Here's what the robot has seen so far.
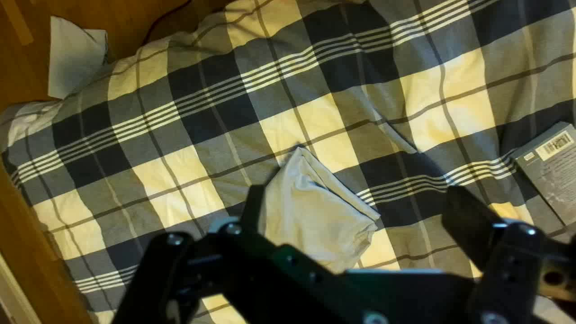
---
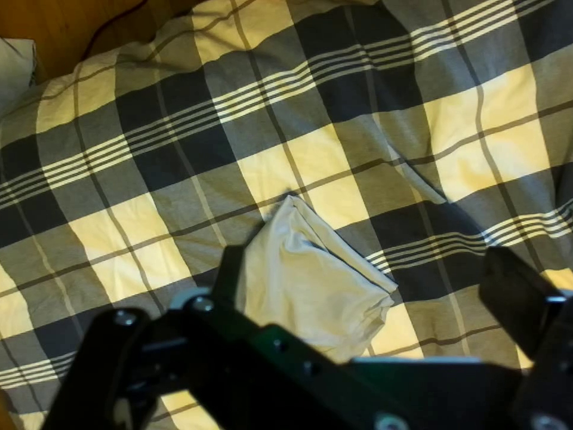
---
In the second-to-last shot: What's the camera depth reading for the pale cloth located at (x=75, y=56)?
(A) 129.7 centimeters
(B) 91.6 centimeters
(A)

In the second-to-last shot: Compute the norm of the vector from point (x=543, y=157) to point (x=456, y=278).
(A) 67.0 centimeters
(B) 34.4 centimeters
(A)

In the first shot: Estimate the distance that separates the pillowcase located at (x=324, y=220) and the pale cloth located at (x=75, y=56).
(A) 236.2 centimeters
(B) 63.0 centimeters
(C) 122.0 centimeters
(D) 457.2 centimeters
(C)

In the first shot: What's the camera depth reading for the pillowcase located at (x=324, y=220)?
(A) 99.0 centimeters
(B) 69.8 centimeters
(B)

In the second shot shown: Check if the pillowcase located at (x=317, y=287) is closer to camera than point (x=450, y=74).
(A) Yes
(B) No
(B)

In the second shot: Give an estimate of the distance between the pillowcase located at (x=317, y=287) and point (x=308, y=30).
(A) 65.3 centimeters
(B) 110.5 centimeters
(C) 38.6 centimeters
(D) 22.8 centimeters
(C)

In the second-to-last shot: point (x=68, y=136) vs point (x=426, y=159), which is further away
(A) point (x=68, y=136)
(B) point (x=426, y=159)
(A)

